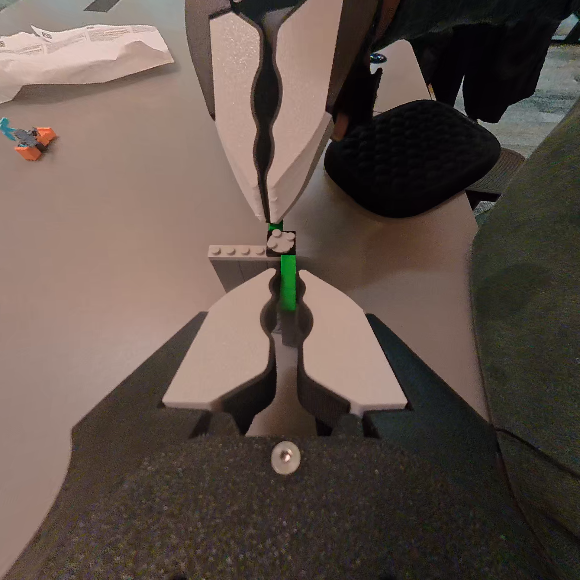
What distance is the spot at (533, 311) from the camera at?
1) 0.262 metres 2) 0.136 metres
2)
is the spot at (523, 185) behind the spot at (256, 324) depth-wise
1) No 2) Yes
2)
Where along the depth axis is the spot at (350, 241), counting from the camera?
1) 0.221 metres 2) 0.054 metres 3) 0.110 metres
1)
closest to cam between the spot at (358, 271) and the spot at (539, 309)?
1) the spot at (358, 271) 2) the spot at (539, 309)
2)
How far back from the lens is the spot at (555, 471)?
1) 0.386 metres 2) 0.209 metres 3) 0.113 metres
3)
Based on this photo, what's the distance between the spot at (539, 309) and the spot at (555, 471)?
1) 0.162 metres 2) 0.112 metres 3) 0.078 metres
3)
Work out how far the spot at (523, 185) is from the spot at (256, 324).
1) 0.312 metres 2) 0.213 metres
2)
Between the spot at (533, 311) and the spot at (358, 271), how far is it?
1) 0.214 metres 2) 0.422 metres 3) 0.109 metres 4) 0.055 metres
3)
